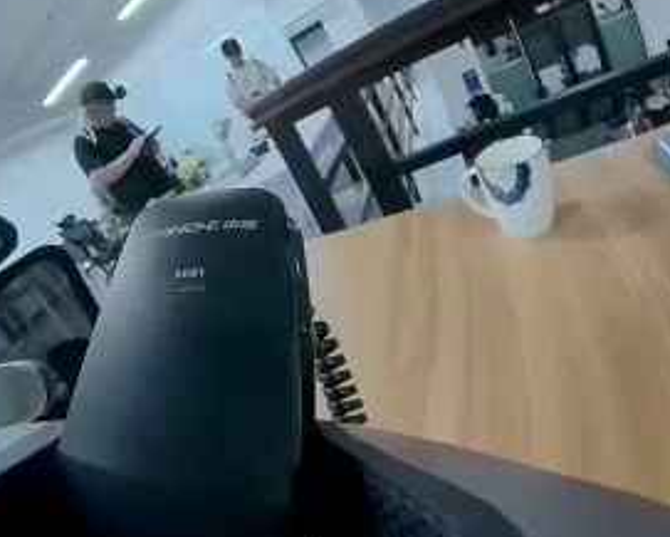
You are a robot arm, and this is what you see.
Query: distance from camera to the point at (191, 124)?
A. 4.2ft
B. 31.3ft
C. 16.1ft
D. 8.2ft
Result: C
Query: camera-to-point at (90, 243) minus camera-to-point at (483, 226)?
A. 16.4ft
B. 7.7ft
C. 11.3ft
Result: C
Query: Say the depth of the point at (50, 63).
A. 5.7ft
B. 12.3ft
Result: B
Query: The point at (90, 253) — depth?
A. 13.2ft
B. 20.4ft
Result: A
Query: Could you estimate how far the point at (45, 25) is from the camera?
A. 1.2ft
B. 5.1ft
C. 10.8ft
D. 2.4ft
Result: C
